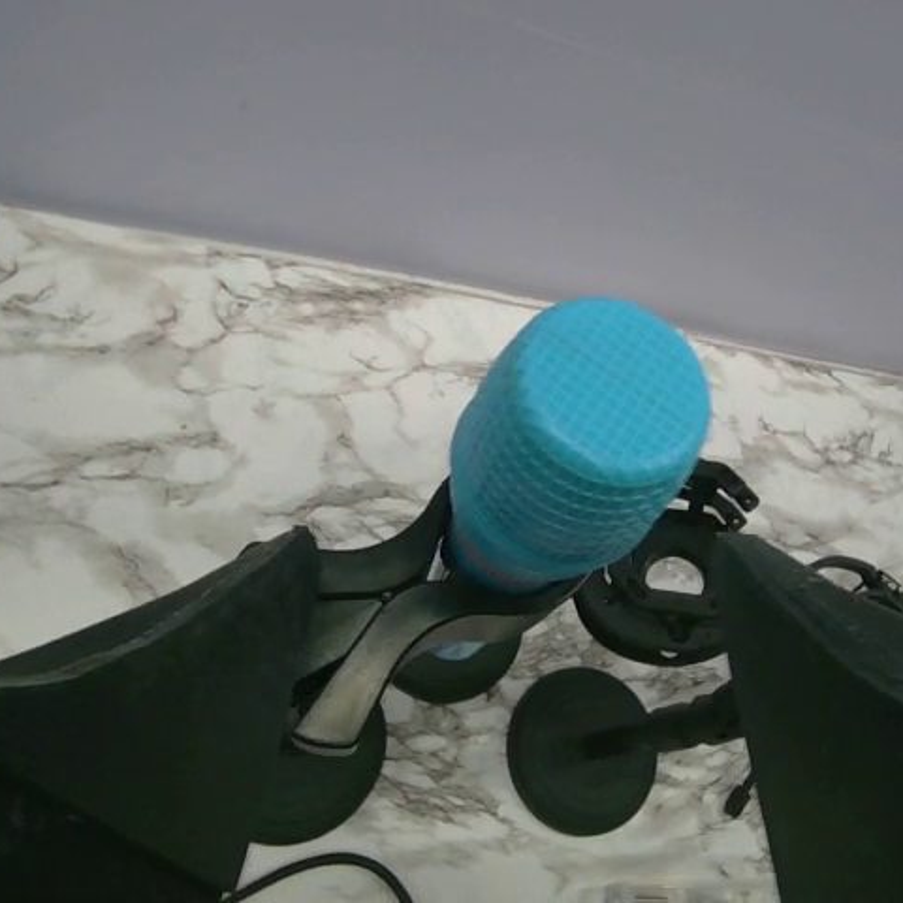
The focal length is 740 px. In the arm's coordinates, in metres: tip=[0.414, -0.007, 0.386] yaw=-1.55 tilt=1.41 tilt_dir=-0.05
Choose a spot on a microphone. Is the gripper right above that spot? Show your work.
Microphone: at (582, 427)
Where the gripper would land: (521, 553)
Gap right in the picture ≈ -0.006 m, after correcting for the viewing angle (in raw pixels, the point is right of the landing spot)
Gap up in the picture ≈ 0.004 m
Picture right, in the arm's axes = (cos(yaw), sin(yaw)) = (cos(-1.55), sin(-1.55)) = (0.021, -1.000)
Picture up, in the arm's axes = (-sin(yaw), cos(yaw)) = (1.000, 0.021)
Move = gap right × picture right + gap up × picture up = -0.006 × (0.021, -1.000) + 0.004 × (1.000, 0.021) = (0.004, 0.006) m
New position = tip + move = (0.414, -0.007) + (0.004, 0.006) = (0.418, -0.001) m
Distance to move = √(0.004² + 0.006²) = 0.007 m
Lined up (within 0.02 m)? 0.007 < 0.02, so yes
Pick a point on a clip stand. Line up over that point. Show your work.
Clip stand: at (582, 742)
Where the gripper would land: (521, 553)
Gap right in the picture ≈ 0.176 m
Gap up in the picture ≈ 0.026 m, after correcting for the viewing angle (in raw pixels, the point is below the landing spot)
Picture right, in the arm's axes = (cos(yaw), sin(yaw)) = (cos(-1.55), sin(-1.55)) = (0.021, -1.000)
Picture up, in the arm's axes = (-sin(yaw), cos(yaw)) = (1.000, 0.021)
Move = gap right × picture right + gap up × picture up = 0.176 × (0.021, -1.000) + 0.026 × (1.000, 0.021) = (0.030, -0.175) m
New position = tip + move = (0.414, -0.007) + (0.030, -0.175) = (0.444, -0.182) m
Distance to move = √(0.030² + (-0.175)²) = 0.178 m
Lined up before the move (within 0.02 m)? 0.178 ≥ 0.02, so no
